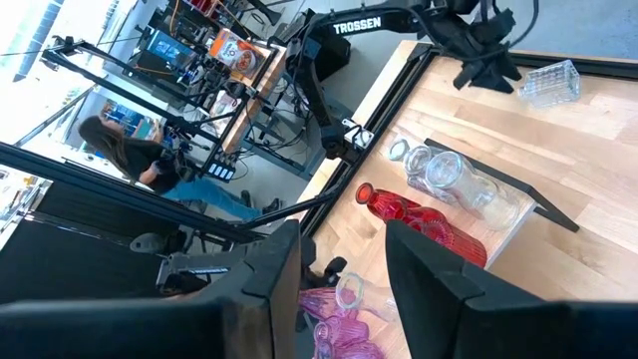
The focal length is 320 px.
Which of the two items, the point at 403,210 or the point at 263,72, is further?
the point at 263,72

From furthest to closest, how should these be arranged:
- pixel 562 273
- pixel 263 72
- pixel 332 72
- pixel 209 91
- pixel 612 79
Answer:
pixel 332 72 → pixel 209 91 → pixel 263 72 → pixel 612 79 → pixel 562 273

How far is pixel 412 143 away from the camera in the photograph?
2.781 ft

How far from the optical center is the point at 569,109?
582 mm

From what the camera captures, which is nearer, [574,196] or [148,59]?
[574,196]

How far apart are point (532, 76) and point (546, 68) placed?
25 mm

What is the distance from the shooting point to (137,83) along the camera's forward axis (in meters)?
3.00

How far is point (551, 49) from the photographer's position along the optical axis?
5.190 ft

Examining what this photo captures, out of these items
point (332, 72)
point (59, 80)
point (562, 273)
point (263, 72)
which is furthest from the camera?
point (59, 80)

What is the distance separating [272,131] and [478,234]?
2.79 meters

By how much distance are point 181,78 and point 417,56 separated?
8.646ft

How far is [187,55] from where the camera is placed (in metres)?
2.89

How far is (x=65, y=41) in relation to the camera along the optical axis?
7.608ft

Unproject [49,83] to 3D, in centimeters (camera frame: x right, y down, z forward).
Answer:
(-315.6, -113.9, 378.6)

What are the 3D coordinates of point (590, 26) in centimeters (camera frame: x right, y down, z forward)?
(124.5, -70.6, 148.4)

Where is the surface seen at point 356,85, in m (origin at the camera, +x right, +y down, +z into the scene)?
(0.304, -0.776, 2.660)

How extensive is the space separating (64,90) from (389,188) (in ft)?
14.90

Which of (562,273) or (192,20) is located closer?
(562,273)

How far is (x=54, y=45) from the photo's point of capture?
2.14 m

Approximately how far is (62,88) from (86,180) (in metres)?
4.16

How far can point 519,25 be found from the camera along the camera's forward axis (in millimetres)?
1779

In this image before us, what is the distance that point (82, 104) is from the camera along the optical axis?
3801 mm

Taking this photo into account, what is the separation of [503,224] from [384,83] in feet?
2.24
